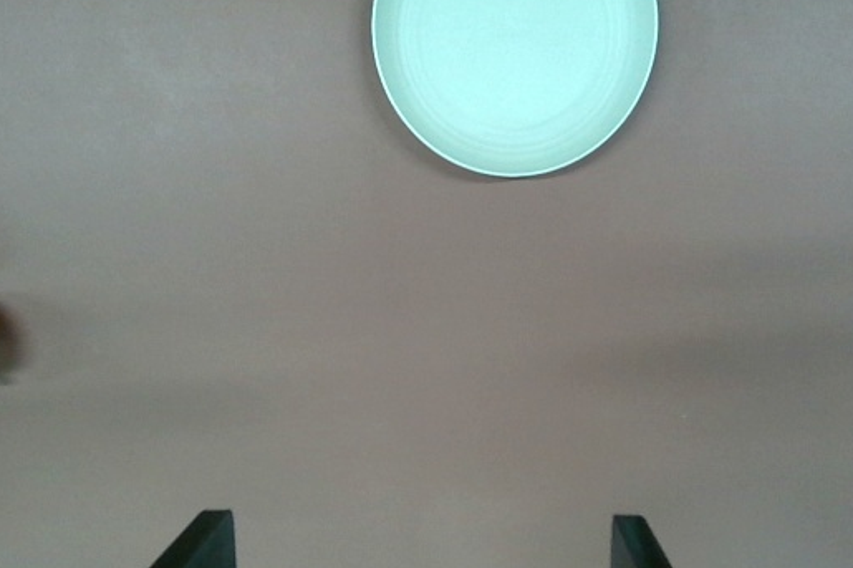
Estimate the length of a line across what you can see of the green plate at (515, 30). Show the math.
True span: about 22.7 cm
Opposite edges: (371, 37), (658, 37)
Span in pixels = 658 - 371 = 287 px
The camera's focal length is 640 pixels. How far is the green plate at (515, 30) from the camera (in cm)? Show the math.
Distance = focal length * true span / span in pixels = 640 * 22.7 / 287 = 50.6 cm
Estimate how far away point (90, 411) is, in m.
0.611
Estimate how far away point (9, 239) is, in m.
0.571
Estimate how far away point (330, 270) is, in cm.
57.3
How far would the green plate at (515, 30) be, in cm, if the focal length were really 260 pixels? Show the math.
Distance = focal length * true span / span in pixels = 260 * 22.7 / 287 = 20.6 cm
